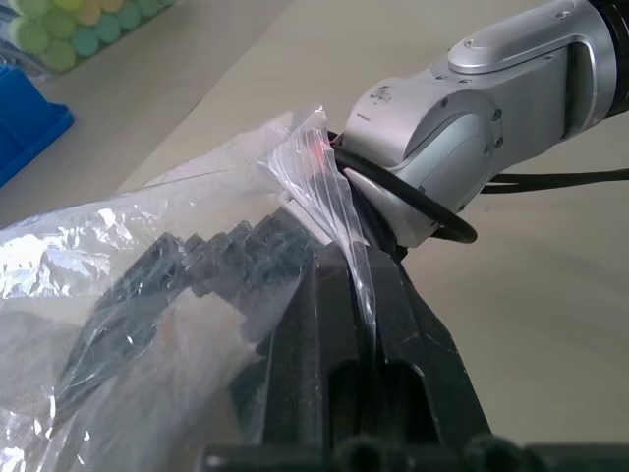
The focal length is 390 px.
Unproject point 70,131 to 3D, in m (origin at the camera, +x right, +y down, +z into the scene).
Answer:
(-0.232, -0.102, 0.364)

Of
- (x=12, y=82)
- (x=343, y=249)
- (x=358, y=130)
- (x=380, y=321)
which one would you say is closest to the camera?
(x=380, y=321)

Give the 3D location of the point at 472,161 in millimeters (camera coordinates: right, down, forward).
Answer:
(60, -29, 146)

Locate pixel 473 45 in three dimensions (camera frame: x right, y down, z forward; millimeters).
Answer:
(64, -77, 153)

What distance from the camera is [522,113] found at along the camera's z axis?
15.7cm

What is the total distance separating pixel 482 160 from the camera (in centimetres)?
14.9

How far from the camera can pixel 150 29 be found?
0.48m

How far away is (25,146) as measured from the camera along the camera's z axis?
0.34 metres

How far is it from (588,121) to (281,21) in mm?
392

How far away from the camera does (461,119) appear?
0.464ft

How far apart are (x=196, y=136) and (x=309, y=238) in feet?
0.80

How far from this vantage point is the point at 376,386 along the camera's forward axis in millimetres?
65

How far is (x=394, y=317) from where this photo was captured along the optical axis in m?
0.07

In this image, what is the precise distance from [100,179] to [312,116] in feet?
0.80

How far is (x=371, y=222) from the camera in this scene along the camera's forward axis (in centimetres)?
12.7

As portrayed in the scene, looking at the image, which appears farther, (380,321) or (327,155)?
(327,155)

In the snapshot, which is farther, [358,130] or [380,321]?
[358,130]

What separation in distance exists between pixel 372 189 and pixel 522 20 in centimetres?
10.3

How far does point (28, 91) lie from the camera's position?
1.094 feet

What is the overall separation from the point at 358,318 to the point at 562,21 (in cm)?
15.7

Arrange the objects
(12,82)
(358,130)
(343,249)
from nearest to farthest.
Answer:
(343,249) < (358,130) < (12,82)

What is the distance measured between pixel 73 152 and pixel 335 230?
0.33 metres

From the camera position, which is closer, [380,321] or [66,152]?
[380,321]
